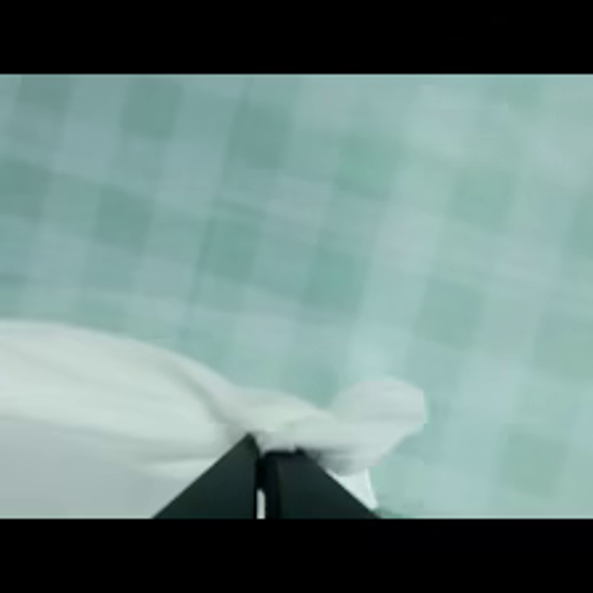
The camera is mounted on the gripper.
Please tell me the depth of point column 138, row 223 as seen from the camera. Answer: Looks like 455 millimetres.
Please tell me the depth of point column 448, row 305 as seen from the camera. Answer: Looks like 433 millimetres.
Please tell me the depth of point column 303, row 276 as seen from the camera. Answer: Looks like 444 millimetres.
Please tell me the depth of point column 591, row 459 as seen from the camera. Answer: Looks like 422 millimetres.
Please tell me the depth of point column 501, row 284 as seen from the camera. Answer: Looks like 428 millimetres.
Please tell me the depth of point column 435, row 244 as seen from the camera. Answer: Looks like 433 millimetres.
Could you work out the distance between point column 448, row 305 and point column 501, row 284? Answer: Straight line: 39 millimetres.
